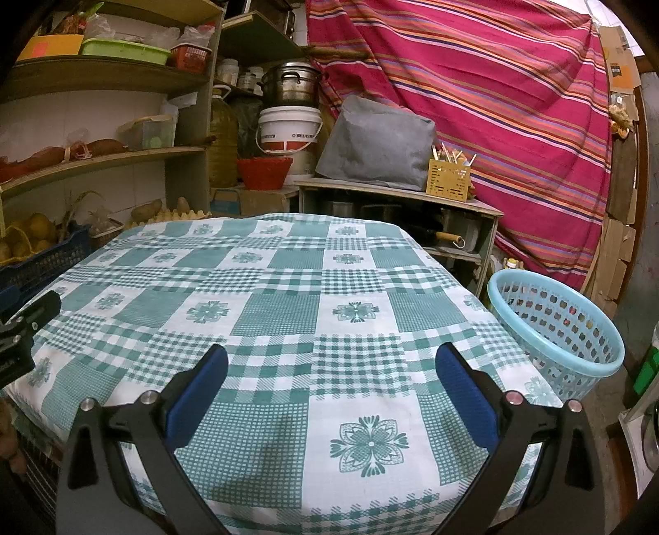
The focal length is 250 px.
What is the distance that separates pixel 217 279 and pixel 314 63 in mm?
1355

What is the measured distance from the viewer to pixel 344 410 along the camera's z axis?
0.151m

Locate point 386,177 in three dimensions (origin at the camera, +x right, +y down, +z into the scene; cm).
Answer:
(21.3, -35.2, 90.9)

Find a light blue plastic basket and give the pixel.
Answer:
(556, 325)

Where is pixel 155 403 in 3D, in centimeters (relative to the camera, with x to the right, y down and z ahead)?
(-5.6, 4.3, 5.8)

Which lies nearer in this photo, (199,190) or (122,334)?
(122,334)

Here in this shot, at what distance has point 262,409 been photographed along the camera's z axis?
0.149 metres

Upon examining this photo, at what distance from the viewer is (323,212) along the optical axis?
1032 millimetres

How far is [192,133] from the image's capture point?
0.774m

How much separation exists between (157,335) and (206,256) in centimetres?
20.9

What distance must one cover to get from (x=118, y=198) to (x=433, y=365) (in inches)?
42.20

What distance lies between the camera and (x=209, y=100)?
28.52 inches

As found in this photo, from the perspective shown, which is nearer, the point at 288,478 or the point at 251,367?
the point at 288,478

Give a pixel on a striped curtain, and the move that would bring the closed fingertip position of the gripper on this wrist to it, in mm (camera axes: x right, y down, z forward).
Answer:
(494, 103), offset (804, -853, 713)

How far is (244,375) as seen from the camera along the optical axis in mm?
176

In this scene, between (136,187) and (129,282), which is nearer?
(129,282)

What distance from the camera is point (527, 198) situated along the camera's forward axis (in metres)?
0.947

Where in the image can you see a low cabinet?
[396, 198]

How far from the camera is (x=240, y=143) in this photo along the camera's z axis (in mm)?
1087

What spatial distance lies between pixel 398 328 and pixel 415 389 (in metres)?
0.077
